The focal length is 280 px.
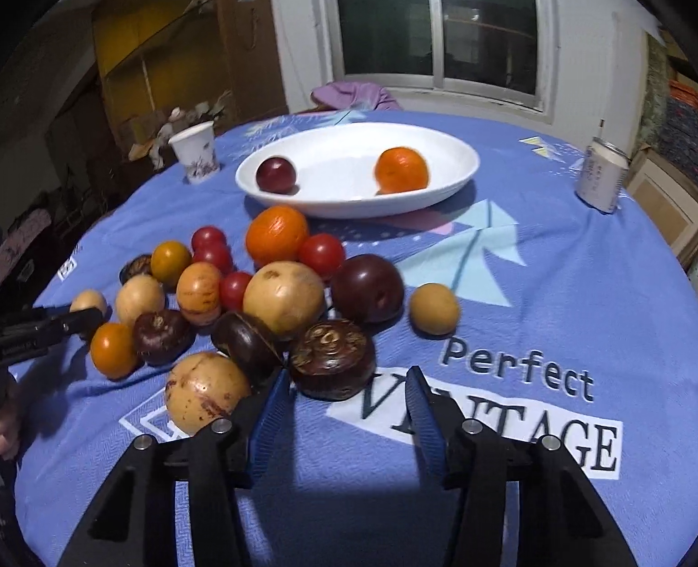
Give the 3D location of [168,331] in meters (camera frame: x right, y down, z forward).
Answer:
(-0.108, 0.027, 0.141)

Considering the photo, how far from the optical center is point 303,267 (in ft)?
0.49

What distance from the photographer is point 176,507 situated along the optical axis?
82 millimetres

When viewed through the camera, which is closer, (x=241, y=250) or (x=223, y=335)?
(x=223, y=335)

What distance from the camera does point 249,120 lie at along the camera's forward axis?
109.0cm

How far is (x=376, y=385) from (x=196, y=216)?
27.3 cm

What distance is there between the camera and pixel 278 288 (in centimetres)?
13.6

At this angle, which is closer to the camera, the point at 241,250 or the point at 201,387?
the point at 201,387

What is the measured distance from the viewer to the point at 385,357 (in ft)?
0.46

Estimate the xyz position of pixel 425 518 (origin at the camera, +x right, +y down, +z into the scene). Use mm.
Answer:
(32, 95, 81)

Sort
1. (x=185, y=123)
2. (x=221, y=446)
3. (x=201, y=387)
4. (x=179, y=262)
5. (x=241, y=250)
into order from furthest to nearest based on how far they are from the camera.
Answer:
(x=185, y=123) > (x=241, y=250) > (x=179, y=262) > (x=201, y=387) > (x=221, y=446)

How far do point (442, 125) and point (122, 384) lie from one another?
1.950 feet

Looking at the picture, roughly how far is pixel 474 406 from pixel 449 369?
0.02 meters

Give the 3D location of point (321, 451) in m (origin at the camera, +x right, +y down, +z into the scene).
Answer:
(-0.012, 0.074, 0.107)

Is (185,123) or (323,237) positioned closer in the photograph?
(323,237)

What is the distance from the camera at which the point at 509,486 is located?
8.2 centimetres

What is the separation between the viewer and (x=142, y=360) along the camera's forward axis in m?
0.14

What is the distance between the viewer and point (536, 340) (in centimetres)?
13.4

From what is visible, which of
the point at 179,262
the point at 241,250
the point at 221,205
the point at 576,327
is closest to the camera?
the point at 576,327

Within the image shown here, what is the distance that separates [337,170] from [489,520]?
320 millimetres

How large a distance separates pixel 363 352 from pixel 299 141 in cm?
32.4

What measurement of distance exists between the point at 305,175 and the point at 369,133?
133 mm

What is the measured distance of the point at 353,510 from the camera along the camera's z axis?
3.40 inches
